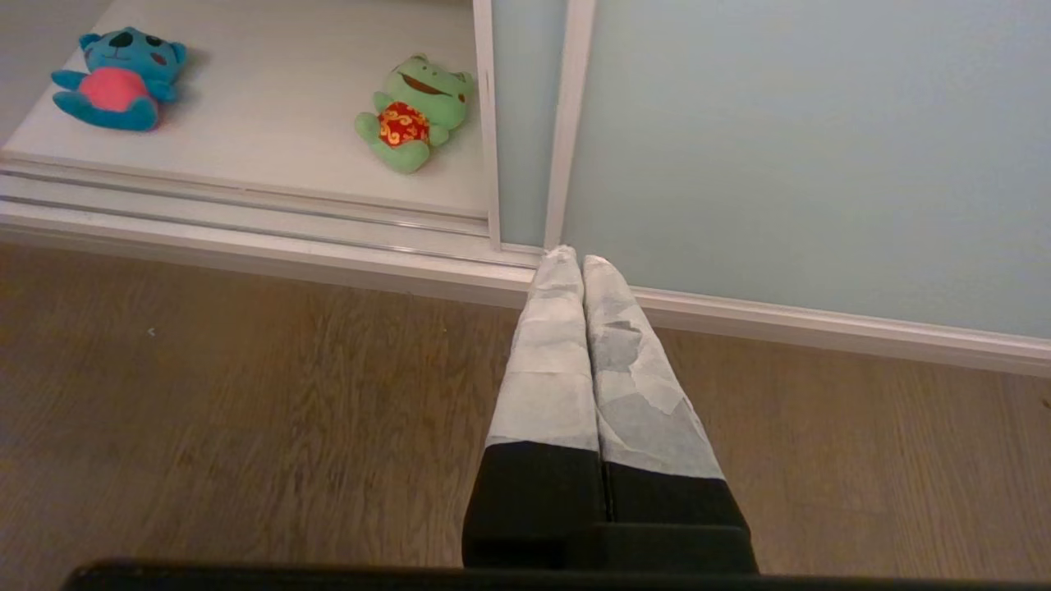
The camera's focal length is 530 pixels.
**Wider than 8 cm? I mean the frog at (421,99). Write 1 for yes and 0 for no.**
1

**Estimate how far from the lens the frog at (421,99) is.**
Approximately 73.0 cm.

